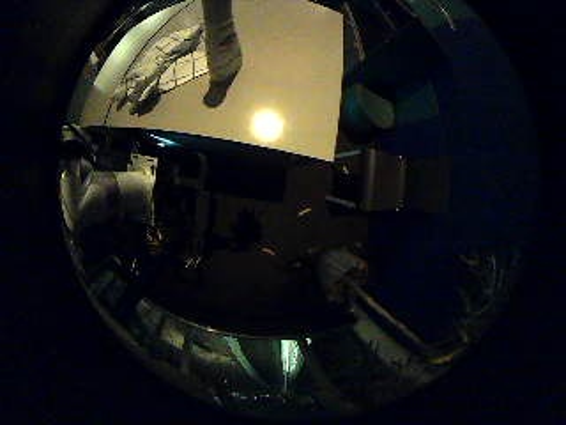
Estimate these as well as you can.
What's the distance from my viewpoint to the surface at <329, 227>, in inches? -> About 52.8 in from the camera.
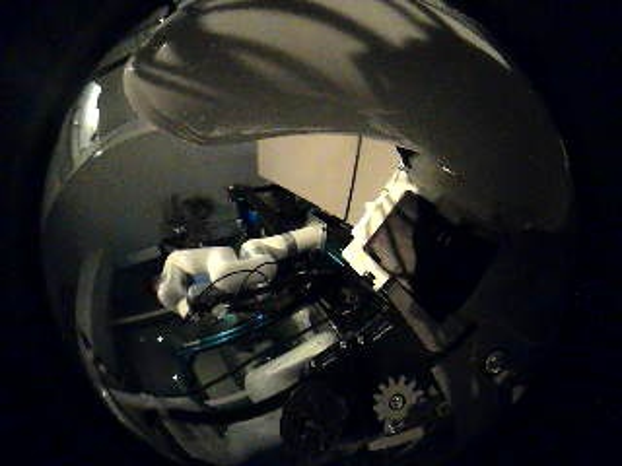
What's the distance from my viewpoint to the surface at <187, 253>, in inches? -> About 14.5 in from the camera.
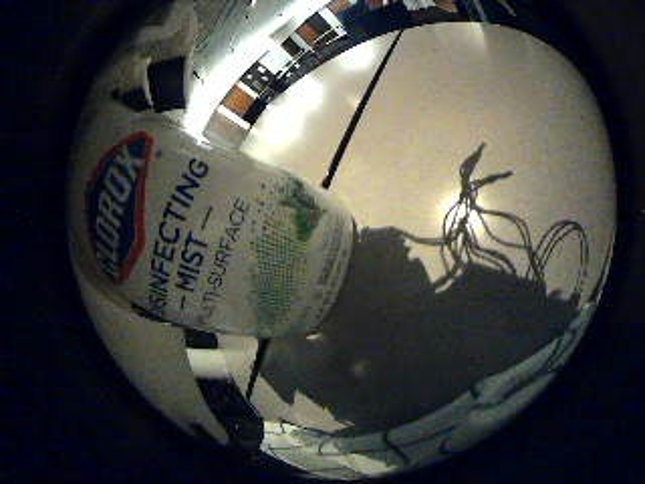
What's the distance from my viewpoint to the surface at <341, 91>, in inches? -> About 8.8 in from the camera.
